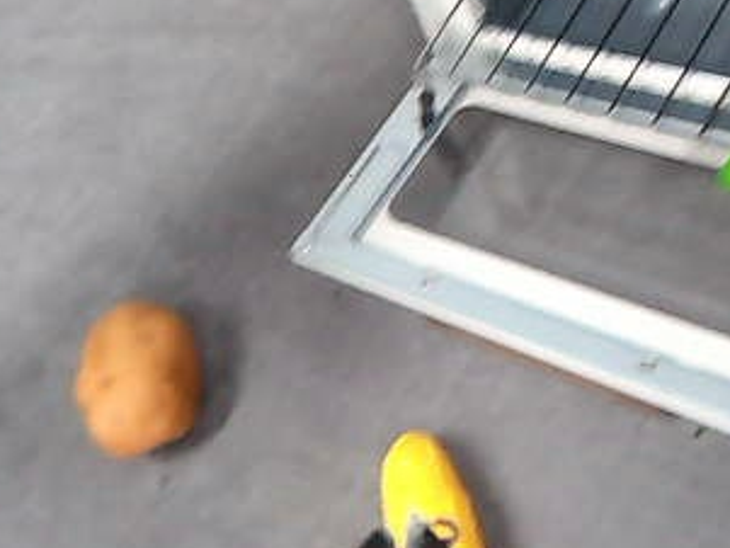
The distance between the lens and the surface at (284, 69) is 28.7 in.
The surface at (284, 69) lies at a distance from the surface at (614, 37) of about 8.7 in.
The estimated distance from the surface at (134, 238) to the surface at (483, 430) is 10.7 in.
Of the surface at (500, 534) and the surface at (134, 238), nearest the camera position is the surface at (500, 534).
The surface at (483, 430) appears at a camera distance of 21.2 in.
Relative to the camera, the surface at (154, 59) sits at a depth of 30.7 in.
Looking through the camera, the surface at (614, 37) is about 24.5 in away.
